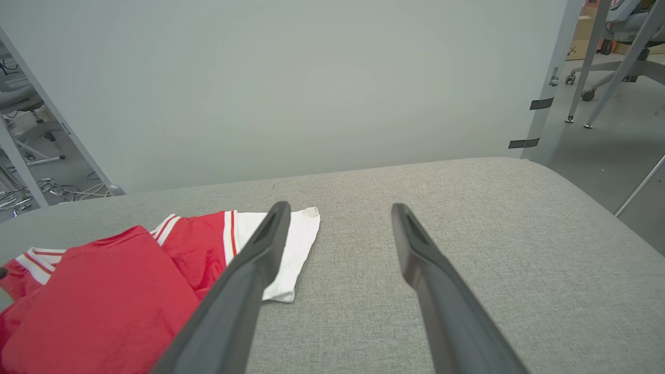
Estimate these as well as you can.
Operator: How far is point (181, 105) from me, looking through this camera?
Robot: approx. 23.7 inches
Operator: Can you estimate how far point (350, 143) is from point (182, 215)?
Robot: approx. 15.6 inches
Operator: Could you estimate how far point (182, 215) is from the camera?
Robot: approx. 15.2 inches
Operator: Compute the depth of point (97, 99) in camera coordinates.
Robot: approx. 24.0 inches
